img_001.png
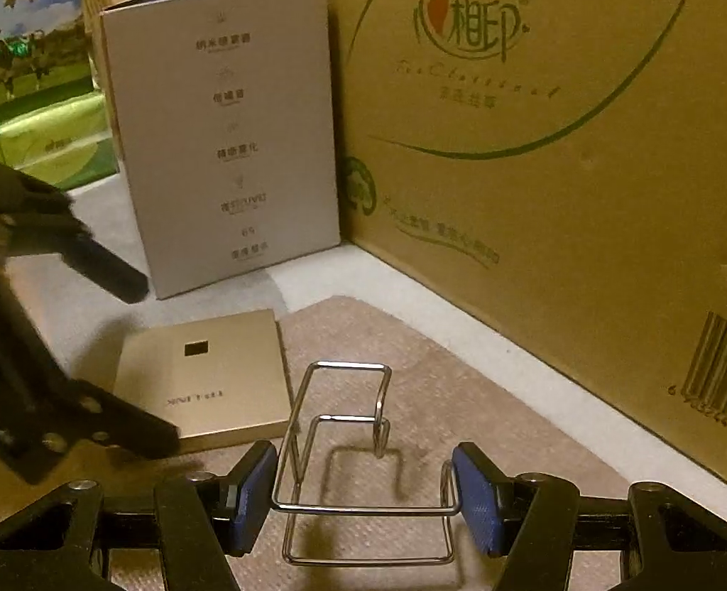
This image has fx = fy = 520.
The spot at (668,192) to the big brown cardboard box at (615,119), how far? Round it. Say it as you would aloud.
three centimetres
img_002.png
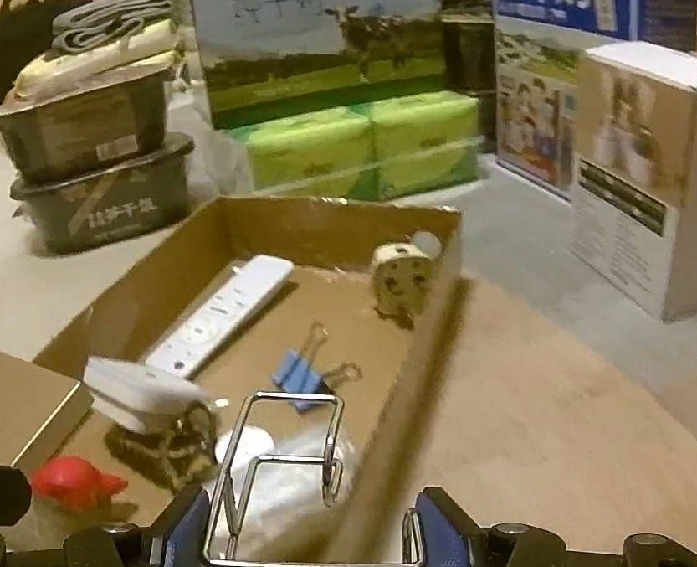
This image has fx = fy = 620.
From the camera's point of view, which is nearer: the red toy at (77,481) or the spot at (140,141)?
the red toy at (77,481)
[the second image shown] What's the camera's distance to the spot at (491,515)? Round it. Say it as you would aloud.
thirty centimetres
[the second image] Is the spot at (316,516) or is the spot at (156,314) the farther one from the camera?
the spot at (156,314)
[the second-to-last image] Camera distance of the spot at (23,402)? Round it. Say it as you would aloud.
fourteen centimetres
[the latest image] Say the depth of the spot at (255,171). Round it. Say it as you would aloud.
fifty-nine centimetres
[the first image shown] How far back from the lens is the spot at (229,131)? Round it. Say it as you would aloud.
twenty-nine centimetres
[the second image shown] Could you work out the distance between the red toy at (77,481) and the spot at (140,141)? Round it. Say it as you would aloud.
forty-three centimetres
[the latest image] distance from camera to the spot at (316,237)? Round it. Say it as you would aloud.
fifty-three centimetres
